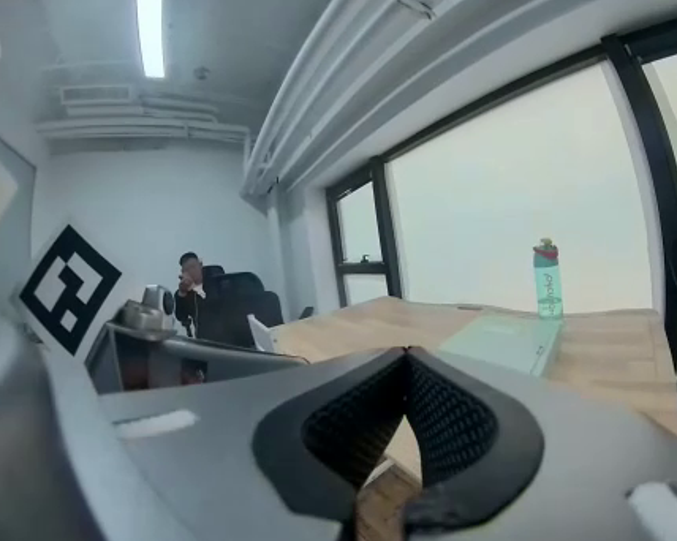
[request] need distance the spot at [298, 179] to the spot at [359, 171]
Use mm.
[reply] 927 mm.
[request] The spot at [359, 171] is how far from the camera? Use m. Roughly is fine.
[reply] 1.99 m.
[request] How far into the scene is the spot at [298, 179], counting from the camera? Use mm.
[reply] 2635 mm.
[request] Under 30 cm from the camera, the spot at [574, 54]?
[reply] Nope.
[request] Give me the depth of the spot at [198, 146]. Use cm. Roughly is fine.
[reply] 282 cm.
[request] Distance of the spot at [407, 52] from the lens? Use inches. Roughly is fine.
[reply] 33 in.
